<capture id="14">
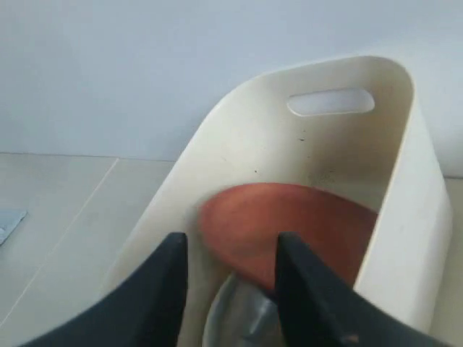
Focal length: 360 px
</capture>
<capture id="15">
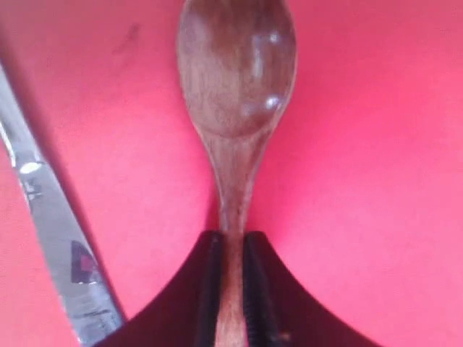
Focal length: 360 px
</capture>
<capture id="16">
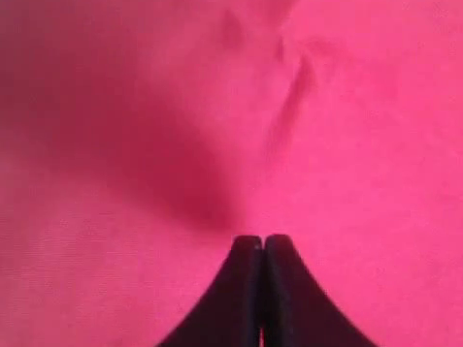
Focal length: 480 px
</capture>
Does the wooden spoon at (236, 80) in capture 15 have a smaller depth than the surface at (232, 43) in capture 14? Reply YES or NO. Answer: YES
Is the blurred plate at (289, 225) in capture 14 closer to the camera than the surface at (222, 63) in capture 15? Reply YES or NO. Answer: NO
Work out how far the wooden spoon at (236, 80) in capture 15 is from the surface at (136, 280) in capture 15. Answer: approximately 7.3 centimeters
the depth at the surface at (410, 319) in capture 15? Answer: approximately 12.5 centimeters
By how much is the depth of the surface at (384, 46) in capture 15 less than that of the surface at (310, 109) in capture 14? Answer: 18.2 centimeters
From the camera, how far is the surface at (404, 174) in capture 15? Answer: approximately 12.9 centimeters
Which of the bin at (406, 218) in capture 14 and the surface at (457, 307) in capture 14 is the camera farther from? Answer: the surface at (457, 307) in capture 14
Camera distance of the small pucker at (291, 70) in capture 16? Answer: approximately 14.2 centimeters
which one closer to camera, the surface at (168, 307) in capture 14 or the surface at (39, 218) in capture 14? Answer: the surface at (168, 307) in capture 14
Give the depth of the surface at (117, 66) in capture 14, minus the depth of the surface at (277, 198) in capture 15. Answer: 29.3 centimeters
